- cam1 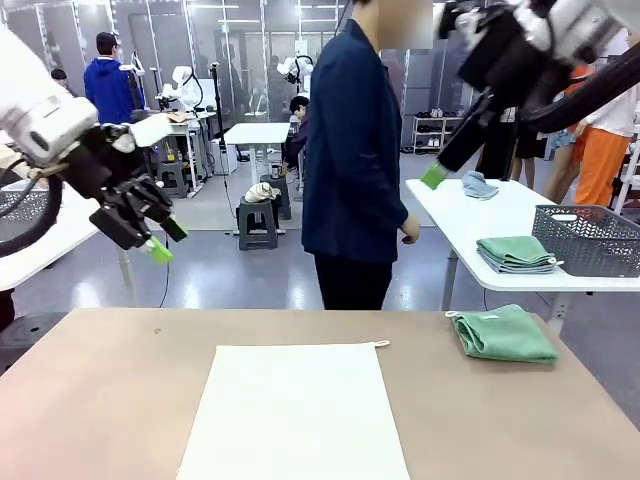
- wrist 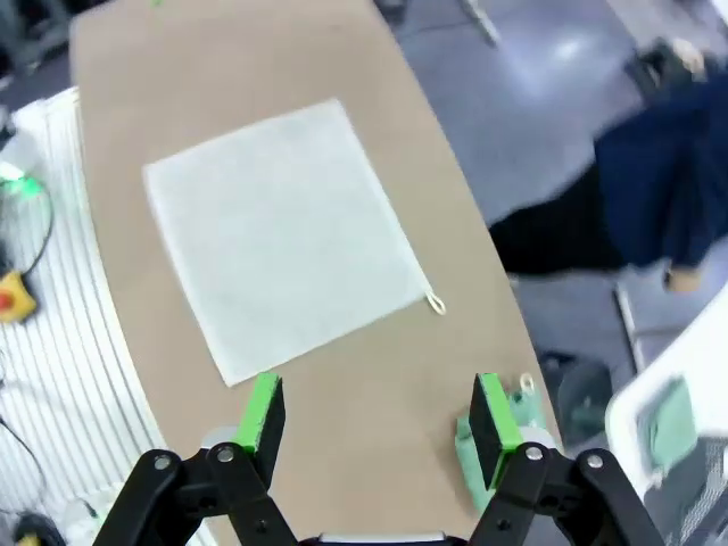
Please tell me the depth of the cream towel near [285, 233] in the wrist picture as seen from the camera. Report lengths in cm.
59.7
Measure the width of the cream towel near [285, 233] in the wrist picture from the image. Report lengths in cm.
34.1
